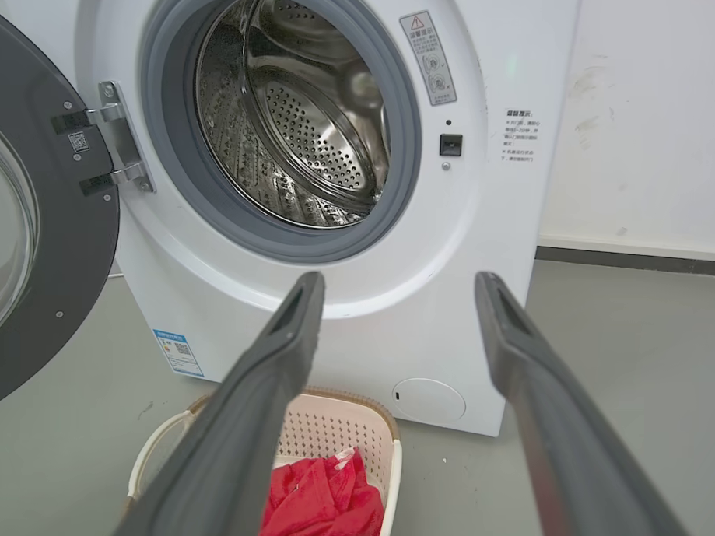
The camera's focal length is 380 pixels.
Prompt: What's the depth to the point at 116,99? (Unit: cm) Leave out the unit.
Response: 48.3

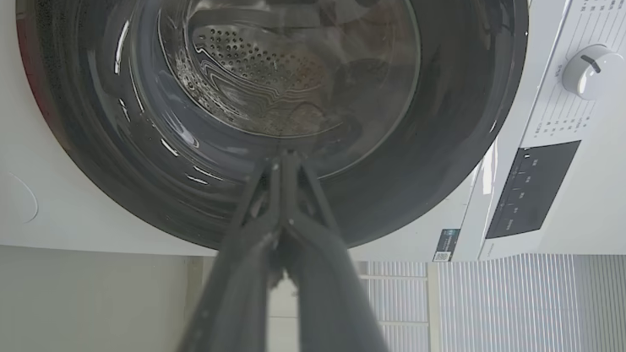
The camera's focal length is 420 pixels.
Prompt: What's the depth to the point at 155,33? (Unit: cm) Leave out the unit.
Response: 45.5

